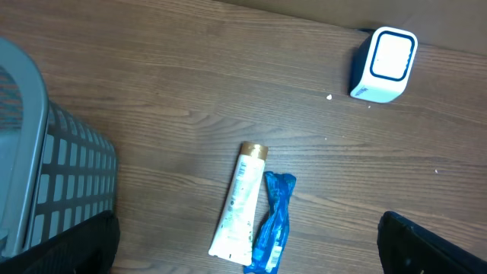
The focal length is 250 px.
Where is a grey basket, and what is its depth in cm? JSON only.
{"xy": [58, 157], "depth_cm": 24.1}
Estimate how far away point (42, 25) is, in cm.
49.5
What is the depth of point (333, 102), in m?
0.52
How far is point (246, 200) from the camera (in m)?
0.43
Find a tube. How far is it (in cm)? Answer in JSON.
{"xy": [230, 248], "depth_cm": 43.3}
